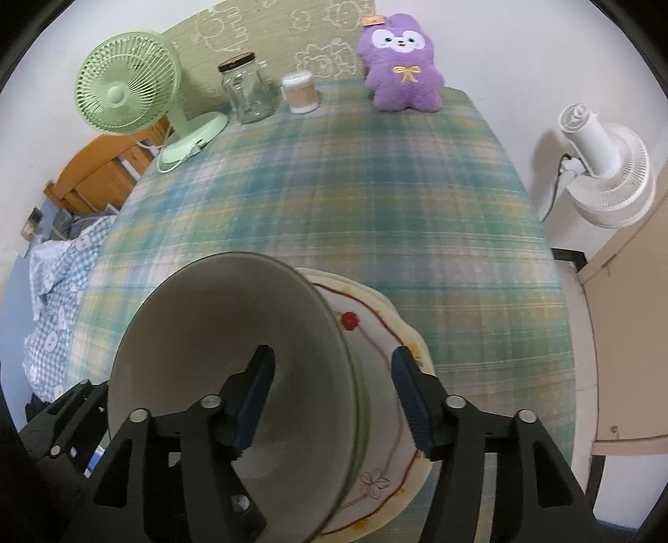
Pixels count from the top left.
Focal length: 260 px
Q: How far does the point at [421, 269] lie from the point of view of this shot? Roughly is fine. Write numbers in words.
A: two hundred twenty-three millimetres
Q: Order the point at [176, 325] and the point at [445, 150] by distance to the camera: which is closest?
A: the point at [176, 325]
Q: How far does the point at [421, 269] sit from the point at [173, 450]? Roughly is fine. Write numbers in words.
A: two hundred twenty-two millimetres
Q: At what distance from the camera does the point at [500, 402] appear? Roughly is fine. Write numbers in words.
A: one hundred sixty-one millimetres
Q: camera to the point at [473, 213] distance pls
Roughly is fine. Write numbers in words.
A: two hundred forty-one millimetres
